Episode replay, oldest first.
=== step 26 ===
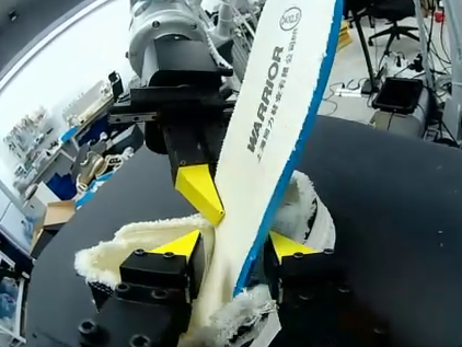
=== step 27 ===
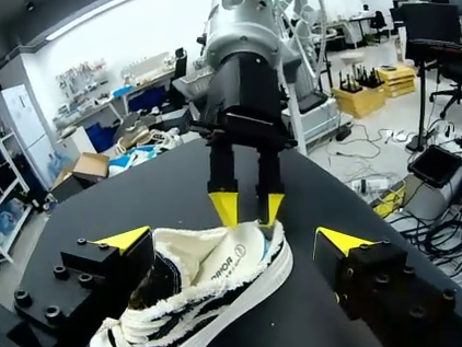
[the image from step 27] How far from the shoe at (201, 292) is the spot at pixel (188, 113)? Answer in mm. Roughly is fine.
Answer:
1440 mm
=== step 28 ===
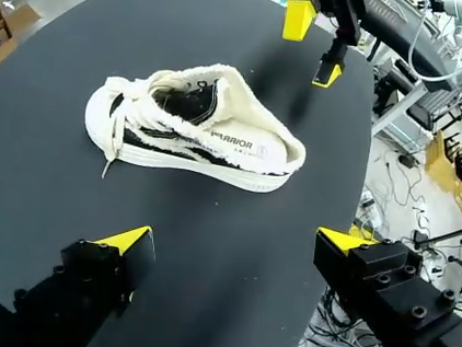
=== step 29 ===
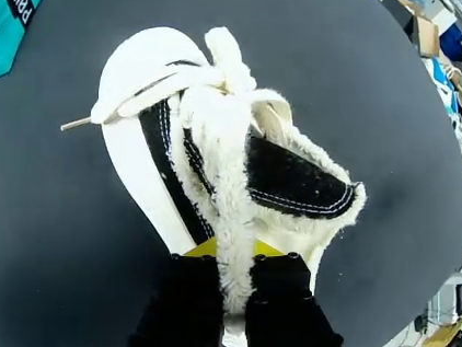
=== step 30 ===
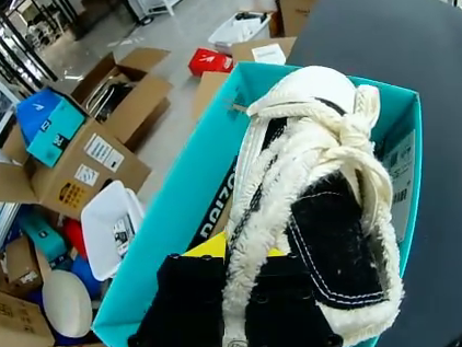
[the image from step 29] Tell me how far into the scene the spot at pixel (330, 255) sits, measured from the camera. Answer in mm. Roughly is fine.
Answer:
218 mm
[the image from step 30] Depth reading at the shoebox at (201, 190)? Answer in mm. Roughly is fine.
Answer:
258 mm
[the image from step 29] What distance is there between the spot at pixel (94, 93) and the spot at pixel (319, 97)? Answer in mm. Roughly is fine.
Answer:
265 mm
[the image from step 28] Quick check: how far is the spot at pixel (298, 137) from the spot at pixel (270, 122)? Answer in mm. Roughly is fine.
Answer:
82 mm
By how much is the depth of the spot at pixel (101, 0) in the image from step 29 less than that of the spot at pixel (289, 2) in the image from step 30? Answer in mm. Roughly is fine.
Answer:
911 mm
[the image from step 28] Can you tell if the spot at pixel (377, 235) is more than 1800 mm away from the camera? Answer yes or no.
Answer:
No
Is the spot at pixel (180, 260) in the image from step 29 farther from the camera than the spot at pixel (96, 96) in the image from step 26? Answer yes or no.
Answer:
No
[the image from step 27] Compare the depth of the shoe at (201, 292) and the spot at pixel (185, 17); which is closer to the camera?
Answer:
The shoe at (201, 292)
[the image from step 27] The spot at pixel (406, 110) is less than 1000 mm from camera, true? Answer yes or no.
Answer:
No
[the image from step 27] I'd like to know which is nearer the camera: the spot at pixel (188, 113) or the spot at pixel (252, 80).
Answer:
The spot at pixel (252, 80)
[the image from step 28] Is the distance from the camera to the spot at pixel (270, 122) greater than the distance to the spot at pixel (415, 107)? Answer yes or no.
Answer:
No
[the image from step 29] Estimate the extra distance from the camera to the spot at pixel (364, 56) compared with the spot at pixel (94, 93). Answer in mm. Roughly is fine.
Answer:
97 mm
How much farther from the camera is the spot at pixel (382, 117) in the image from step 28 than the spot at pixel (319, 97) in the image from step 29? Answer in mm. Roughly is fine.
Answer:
1024 mm
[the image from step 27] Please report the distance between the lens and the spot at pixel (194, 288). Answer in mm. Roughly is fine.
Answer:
147 mm
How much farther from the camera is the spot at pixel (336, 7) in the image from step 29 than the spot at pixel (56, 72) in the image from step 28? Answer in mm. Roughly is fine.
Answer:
66 mm
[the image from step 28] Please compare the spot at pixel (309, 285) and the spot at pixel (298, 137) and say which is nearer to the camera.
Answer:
The spot at pixel (309, 285)
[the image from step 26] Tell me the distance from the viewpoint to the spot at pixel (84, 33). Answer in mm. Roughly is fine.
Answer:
3122 mm
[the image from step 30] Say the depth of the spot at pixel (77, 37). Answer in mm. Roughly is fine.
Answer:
2207 mm
